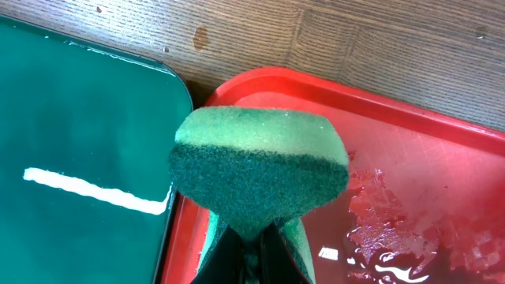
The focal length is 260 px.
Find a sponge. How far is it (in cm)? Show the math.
Position in the image: (258, 161)
Opposite edges: (169, 162), (329, 201)
Size in pixels = √((329 − 169)² + (201 − 162)²) = 165 px
Real size ≈ 4.9 cm
Depth = focal length × real size ÷ size in pixels = 260 × 4.9 ÷ 165 = 7.7 cm
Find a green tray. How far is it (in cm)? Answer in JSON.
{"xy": [95, 102], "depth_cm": 16.3}
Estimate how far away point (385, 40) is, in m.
0.161
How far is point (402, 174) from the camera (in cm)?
18.5
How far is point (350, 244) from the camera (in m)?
0.202
